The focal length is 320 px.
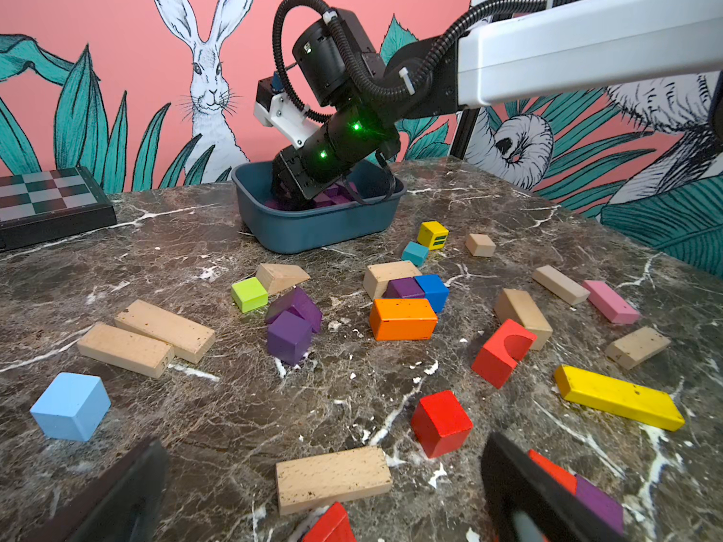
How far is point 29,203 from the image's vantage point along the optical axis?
346 mm

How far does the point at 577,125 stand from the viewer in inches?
28.73

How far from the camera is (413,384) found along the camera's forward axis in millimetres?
299

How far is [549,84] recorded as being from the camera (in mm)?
257

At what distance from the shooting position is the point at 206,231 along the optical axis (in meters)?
0.423

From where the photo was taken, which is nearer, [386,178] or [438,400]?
[438,400]

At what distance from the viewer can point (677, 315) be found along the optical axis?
466 millimetres

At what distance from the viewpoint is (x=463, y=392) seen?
30.3cm

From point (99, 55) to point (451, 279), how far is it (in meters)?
0.558

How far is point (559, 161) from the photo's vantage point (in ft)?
2.527

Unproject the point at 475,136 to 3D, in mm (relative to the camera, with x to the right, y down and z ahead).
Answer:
(296, -336, 900)

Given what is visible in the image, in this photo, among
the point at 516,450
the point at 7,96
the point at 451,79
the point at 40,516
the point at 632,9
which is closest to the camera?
the point at 516,450

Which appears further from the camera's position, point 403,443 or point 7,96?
point 7,96

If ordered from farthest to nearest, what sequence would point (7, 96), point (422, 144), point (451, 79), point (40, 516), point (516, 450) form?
point (422, 144) → point (7, 96) → point (451, 79) → point (40, 516) → point (516, 450)

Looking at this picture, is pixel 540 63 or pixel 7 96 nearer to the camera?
pixel 540 63

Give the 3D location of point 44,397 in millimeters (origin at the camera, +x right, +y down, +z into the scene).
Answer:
(-209, 78, 189)

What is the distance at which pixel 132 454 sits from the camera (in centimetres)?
7.7

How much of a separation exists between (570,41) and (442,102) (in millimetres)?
89

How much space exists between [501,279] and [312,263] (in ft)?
0.834

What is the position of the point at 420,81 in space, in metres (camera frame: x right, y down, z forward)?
(0.047, -0.148, 0.276)

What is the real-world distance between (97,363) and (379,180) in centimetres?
42.1

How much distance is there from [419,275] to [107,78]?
1.653 ft

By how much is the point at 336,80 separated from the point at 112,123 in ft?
1.252
